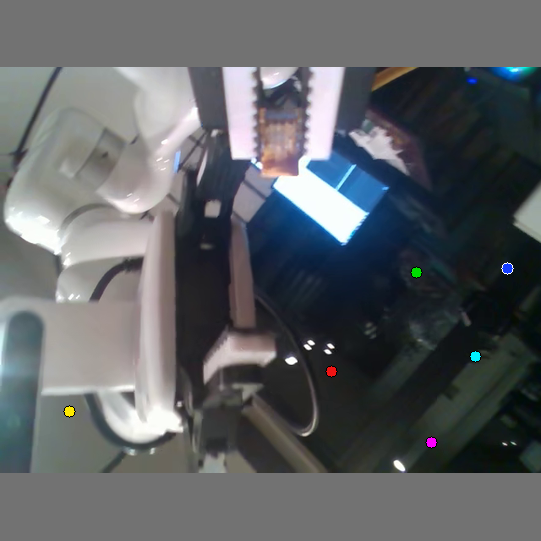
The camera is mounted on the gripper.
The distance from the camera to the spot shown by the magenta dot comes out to two hundred ninety-eight centimetres.
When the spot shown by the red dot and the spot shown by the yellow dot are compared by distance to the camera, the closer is the spot shown by the yellow dot.
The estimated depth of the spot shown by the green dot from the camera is three hundred centimetres.
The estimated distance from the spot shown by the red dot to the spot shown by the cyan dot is eighty-three centimetres.
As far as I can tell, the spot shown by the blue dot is two hundred sixty-four centimetres from the camera.
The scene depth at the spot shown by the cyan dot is two hundred seventy-nine centimetres.
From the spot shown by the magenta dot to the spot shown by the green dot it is ninety-eight centimetres.
